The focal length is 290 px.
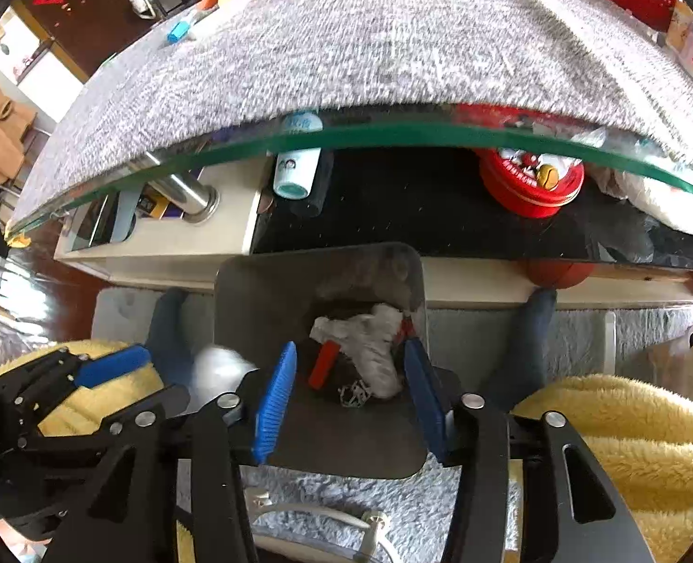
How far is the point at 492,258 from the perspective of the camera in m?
0.24

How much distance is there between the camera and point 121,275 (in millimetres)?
538

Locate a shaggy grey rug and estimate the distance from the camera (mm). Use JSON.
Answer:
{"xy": [348, 492], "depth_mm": 381}

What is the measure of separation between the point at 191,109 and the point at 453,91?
12.5 centimetres

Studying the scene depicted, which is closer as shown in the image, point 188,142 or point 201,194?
point 188,142

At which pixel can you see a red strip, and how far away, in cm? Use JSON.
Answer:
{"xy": [322, 366], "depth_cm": 22.3}

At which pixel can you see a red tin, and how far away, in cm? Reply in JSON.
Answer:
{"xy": [531, 185], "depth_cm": 19.7}

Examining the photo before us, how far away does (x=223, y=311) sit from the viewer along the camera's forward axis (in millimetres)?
254

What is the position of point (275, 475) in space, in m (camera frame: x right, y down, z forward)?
(-0.123, 0.339, 0.411)

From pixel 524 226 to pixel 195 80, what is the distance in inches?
11.49

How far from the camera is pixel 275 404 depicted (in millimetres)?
86

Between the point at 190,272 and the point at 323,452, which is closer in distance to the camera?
the point at 323,452

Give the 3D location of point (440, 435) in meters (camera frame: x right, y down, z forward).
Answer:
(0.025, 0.041, 0.066)

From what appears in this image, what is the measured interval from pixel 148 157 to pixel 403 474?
0.890ft

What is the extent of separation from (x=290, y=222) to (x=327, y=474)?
238 millimetres

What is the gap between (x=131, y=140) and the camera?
0.407ft

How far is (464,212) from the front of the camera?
0.823ft

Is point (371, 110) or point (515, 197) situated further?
point (515, 197)

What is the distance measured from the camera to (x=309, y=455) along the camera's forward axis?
207 mm

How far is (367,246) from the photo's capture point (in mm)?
235
